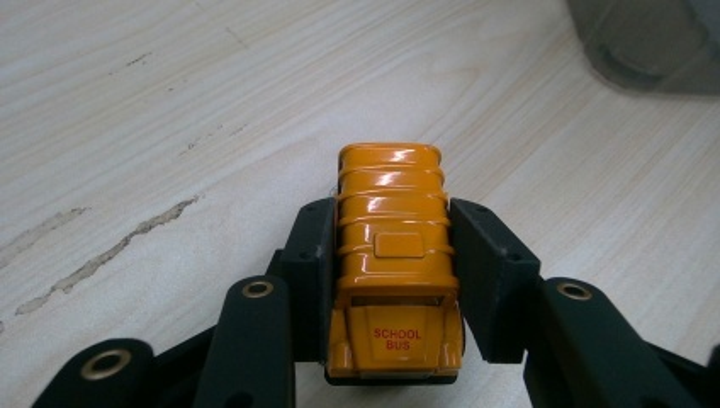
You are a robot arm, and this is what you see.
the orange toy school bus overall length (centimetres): 6.8
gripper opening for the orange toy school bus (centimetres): 2.8
